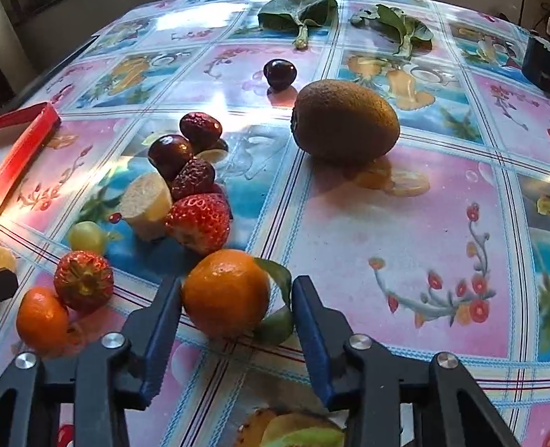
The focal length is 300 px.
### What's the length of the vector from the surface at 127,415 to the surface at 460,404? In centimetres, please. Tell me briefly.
~12.6 cm

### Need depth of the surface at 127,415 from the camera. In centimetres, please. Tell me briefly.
That's 10.2 cm.

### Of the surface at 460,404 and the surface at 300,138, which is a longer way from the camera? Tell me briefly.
The surface at 300,138 is further.

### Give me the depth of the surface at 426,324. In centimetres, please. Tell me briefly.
About 11.8 cm.

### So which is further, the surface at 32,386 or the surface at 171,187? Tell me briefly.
The surface at 171,187 sits farther back.

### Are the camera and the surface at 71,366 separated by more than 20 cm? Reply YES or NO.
NO

